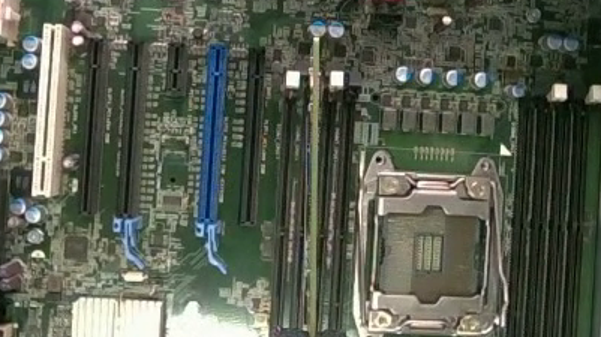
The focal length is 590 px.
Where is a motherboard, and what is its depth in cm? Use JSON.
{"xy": [242, 155], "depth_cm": 30.5}
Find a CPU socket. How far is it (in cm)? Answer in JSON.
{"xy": [427, 270], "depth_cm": 30.6}
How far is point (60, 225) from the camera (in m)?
0.302
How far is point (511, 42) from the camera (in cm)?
31.3
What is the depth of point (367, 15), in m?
0.309
